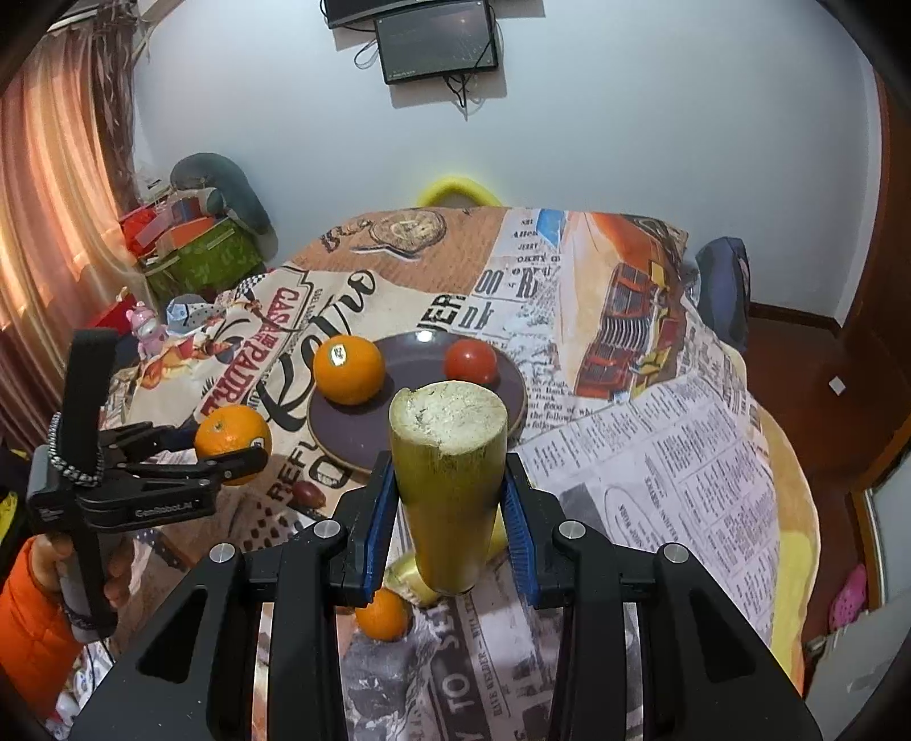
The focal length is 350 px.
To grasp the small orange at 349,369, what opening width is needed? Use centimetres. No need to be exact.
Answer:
6 centimetres.
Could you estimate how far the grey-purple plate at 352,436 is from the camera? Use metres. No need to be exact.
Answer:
0.29 metres.
